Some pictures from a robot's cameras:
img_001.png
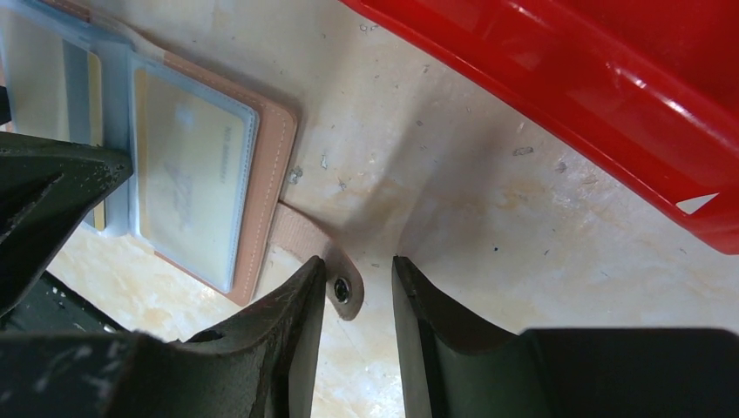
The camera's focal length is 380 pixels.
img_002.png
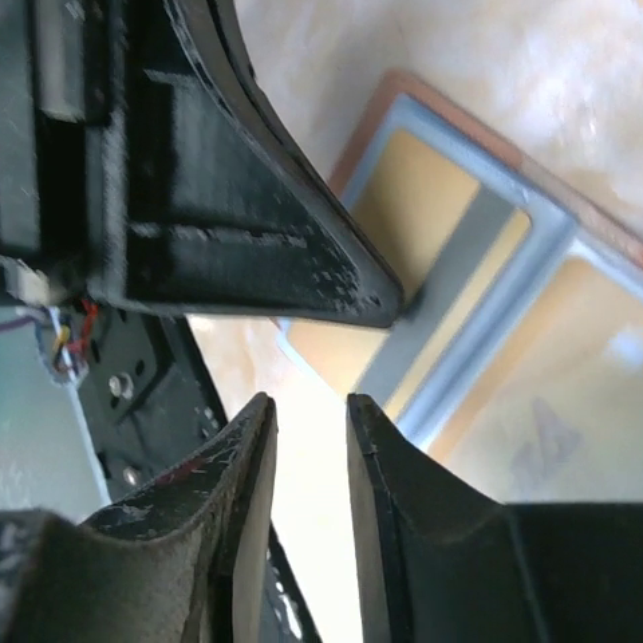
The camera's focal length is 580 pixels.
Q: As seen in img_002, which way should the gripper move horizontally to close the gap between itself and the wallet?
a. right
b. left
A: a
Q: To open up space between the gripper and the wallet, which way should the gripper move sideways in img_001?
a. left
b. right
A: b
